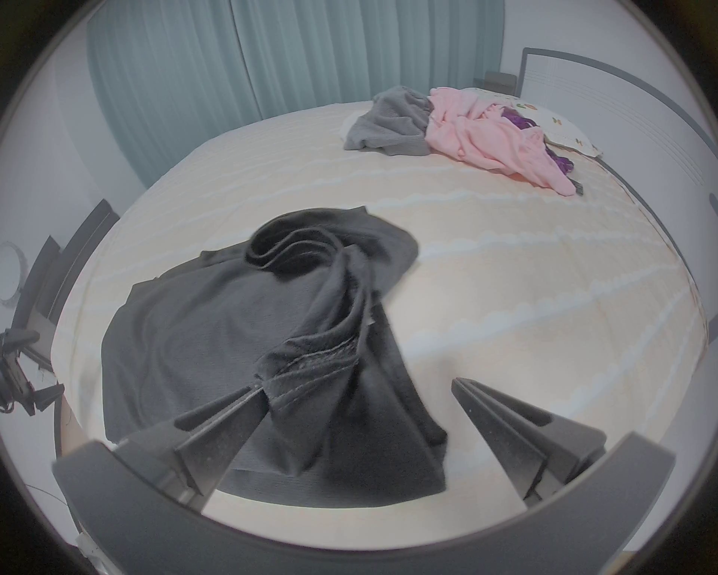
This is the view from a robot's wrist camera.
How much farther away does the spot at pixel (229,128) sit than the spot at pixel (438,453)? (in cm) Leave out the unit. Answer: 95.6
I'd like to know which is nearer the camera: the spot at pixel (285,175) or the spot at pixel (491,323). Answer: spot at pixel (491,323)
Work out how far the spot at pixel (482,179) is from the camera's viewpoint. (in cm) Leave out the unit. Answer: 22.5
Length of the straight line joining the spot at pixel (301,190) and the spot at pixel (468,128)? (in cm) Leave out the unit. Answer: 27.3
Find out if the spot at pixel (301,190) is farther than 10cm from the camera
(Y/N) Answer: Y
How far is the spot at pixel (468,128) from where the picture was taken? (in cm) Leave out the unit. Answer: 22.3
